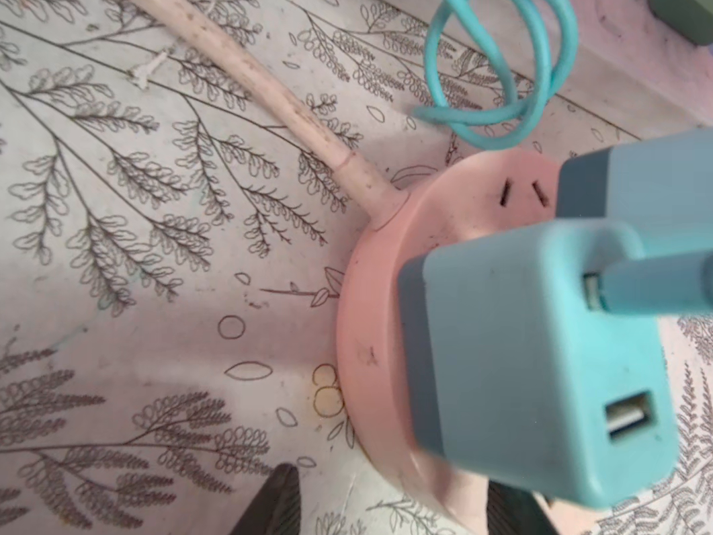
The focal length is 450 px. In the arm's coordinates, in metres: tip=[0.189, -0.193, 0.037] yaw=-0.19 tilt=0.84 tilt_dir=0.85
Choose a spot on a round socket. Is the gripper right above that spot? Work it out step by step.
Round socket: pixel (375, 308)
Spot straight below the gripper: (332, 458)
Error right in the image ≈ -0.002 m
Error up in the image ≈ 0.035 m
Image right, in the arm's axes = (cos(yaw), sin(yaw)) = (cos(-0.19), sin(-0.19)) = (0.982, -0.189)
Image up, in the arm's axes = (-sin(yaw), cos(yaw)) = (0.189, 0.982)
Move = error right × image right + error up × image up = -0.002 × (0.982, -0.189) + 0.035 × (0.189, 0.982) = (0.005, 0.035) m
New position = tip + move = (0.189, -0.193) + (0.005, 0.035) = (0.194, -0.158) m
Length of the move = √(0.005² + 0.035²) = 0.035 m
Lined up (within 0.02 m)? 0.035 ≥ 0.02, so no
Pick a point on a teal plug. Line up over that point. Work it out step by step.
Teal plug: pixel (697, 183)
Spot straight below the gripper: (332, 458)
Error right in the image ≈ 0.037 m
Error up in the image ≈ 0.054 m
Image right, in the arm's axes = (cos(yaw), sin(yaw)) = (cos(-0.19), sin(-0.19)) = (0.982, -0.189)
Image up, in the arm's axes = (-sin(yaw), cos(yaw)) = (0.189, 0.982)
Move = error right × image right + error up × image up = 0.037 × (0.982, -0.189) + 0.054 × (0.189, 0.982) = (0.047, 0.046) m
New position = tip + move = (0.189, -0.193) + (0.047, 0.046) = (0.236, -0.147) m
Length of the move = √(0.047² + 0.046²) = 0.066 m
Lined up before moving (within 0.02 m)? 0.066 ≥ 0.02, so no
